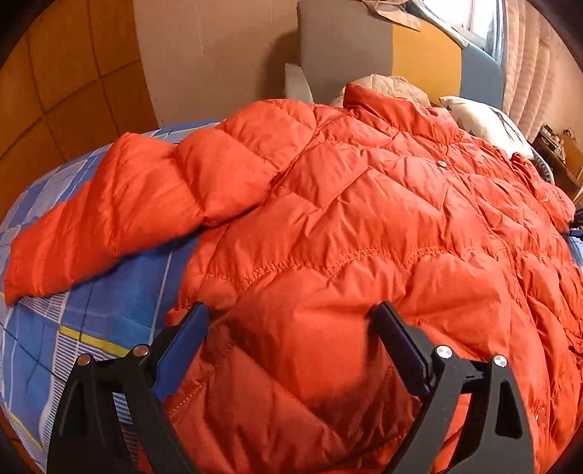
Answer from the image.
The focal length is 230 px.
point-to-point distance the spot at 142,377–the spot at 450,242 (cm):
18.0
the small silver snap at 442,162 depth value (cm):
22.9
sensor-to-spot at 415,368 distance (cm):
6.3
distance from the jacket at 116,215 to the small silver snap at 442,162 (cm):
34.3
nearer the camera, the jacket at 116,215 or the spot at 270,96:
jacket at 116,215
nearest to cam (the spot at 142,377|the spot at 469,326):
spot at 142,377
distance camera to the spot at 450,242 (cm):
12.7
